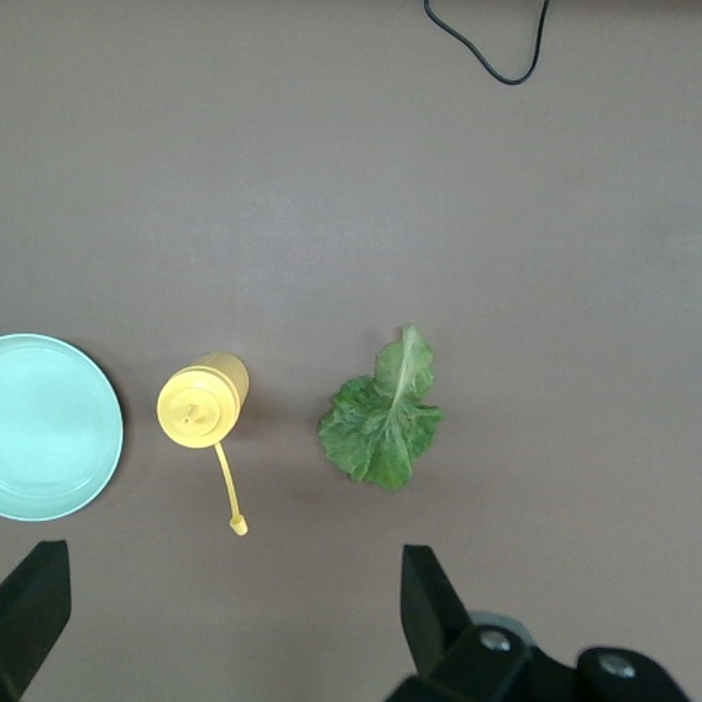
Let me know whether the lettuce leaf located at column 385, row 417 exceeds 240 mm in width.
no

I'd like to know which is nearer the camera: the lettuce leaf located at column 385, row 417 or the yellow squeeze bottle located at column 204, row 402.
yellow squeeze bottle

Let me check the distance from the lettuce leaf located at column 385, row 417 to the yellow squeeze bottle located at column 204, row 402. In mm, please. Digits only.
226

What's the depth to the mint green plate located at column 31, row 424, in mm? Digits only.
602

